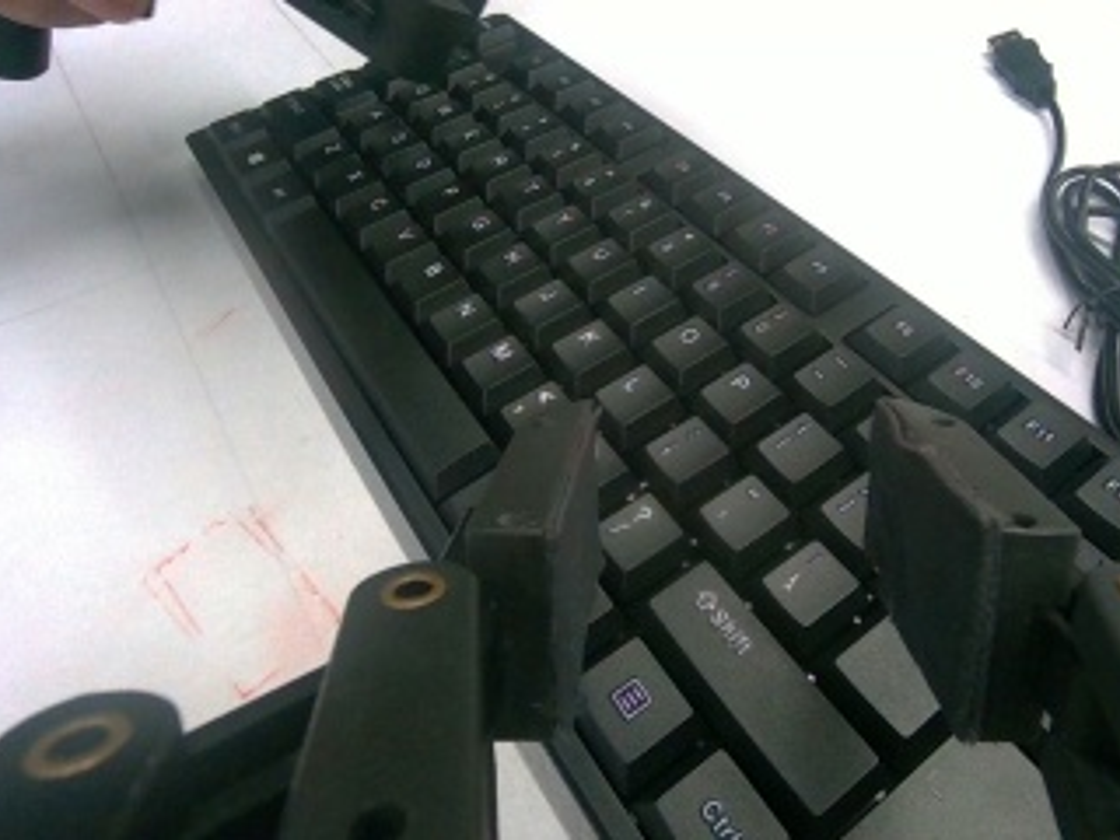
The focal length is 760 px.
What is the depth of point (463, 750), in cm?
5.2
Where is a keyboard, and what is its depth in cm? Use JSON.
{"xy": [523, 257], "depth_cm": 20.1}
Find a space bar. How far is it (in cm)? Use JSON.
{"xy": [442, 446], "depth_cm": 16.5}
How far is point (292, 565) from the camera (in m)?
0.169
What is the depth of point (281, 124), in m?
0.251
